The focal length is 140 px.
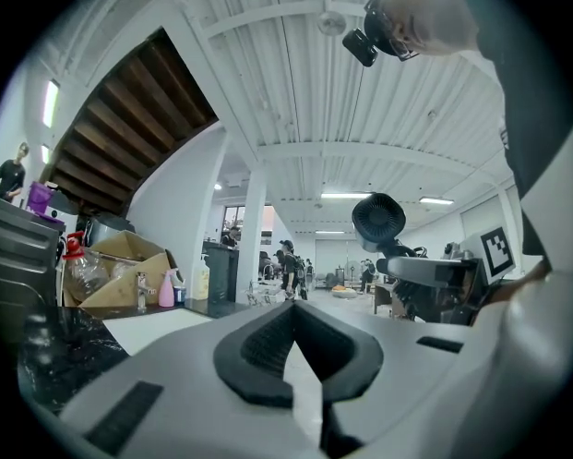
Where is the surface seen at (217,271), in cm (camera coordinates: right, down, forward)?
(-79.4, 47.6, 147.4)

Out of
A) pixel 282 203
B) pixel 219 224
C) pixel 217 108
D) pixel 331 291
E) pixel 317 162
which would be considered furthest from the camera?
pixel 219 224

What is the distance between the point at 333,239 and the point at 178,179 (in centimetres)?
451.5

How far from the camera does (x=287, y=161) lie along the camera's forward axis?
2325mm

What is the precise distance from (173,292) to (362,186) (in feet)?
11.44

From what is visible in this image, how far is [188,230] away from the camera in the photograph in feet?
3.82

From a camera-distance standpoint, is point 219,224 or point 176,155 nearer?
point 176,155

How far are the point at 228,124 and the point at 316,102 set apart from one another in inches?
41.64

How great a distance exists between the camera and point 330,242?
461.3 cm

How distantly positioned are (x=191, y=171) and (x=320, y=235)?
13.516ft

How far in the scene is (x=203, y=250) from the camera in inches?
51.13

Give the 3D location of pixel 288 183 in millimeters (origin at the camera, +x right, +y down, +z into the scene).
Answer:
(39, -1028, 3004)

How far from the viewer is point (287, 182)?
116.71 inches

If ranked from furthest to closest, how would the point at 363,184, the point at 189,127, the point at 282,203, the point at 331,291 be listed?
the point at 331,291 > the point at 282,203 > the point at 363,184 > the point at 189,127

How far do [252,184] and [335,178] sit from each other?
167.9 cm

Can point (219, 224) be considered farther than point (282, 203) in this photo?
Yes

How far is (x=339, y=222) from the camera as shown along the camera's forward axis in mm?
4055

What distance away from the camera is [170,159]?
1.53 meters

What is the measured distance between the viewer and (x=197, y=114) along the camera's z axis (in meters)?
1.19

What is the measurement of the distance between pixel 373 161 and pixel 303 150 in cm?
127.8

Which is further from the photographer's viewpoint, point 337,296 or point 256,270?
point 337,296

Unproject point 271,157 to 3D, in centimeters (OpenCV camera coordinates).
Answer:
(-23.3, -112.2, 202.0)

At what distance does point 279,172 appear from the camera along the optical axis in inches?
103.56
